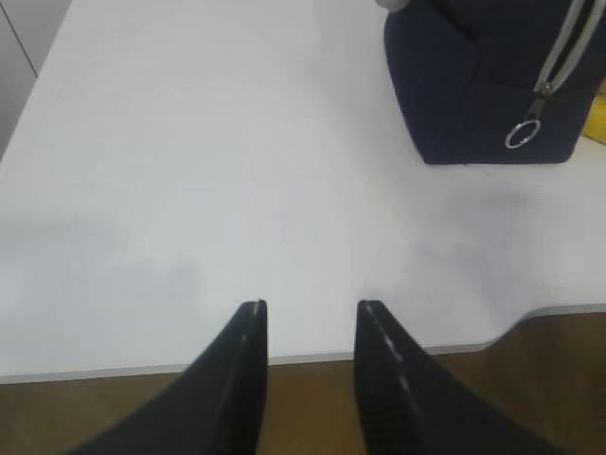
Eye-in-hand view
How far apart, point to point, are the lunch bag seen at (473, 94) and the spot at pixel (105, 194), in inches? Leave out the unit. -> 11.5
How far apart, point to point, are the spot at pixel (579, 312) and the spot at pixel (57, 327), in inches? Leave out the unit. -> 14.3
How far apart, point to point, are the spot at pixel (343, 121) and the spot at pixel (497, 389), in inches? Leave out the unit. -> 10.5
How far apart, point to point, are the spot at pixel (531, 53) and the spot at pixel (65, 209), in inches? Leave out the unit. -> 13.9
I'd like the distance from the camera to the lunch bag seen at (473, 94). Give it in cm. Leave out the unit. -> 33.8
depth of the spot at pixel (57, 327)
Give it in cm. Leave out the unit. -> 30.6
